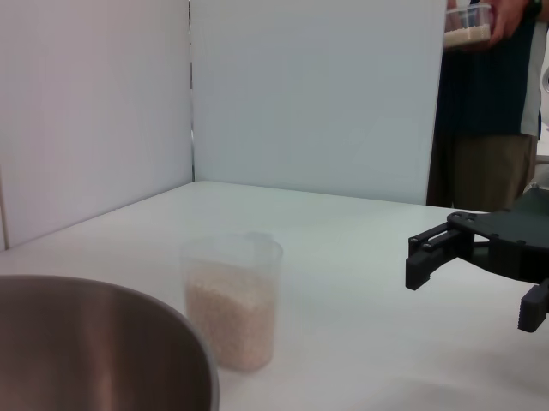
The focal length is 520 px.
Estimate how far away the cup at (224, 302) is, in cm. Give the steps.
Actual size ≈ 6.0 cm
Edges: (184, 302), (276, 302)
Apparent size = 276 − 184 = 92 px
Distance = focal length × actual size ÷ apparent size = 520 × 6.0 ÷ 92 = 33.9 cm
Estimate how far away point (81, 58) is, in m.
0.651
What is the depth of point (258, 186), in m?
0.899
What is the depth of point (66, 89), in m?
0.633
